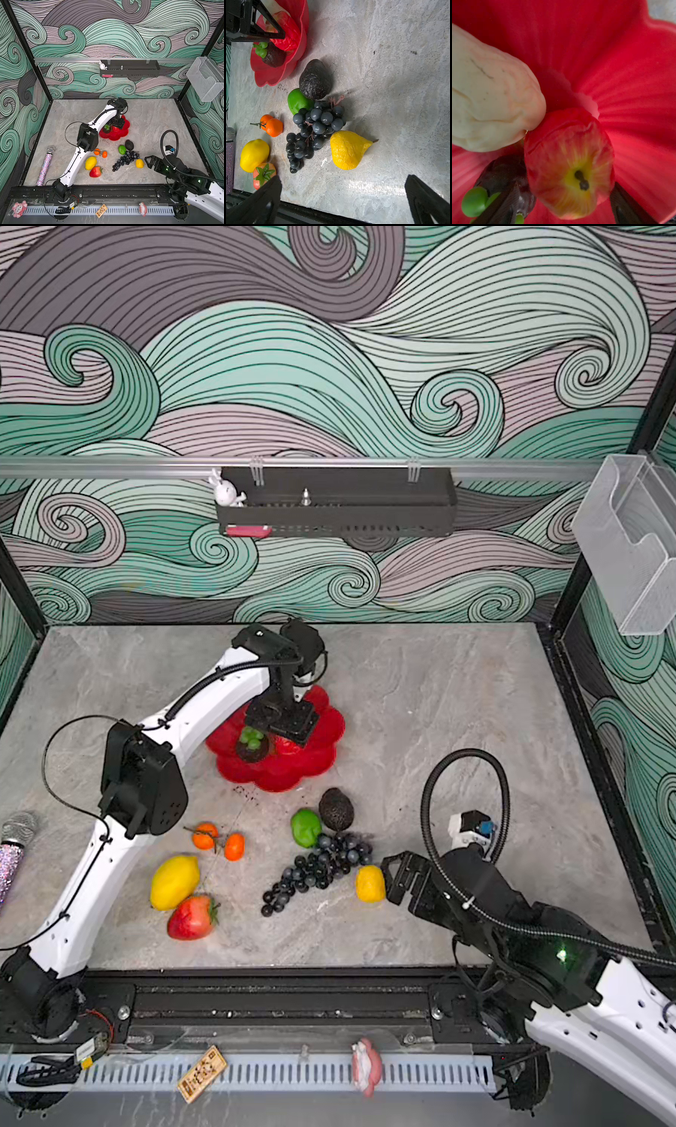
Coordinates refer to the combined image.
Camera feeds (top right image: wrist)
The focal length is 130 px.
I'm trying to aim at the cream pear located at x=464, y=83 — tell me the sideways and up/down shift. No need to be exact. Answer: Left by 5 centimeters / up by 7 centimeters.
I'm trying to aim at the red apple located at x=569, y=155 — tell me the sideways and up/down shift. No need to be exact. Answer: Right by 0 centimeters / up by 3 centimeters.
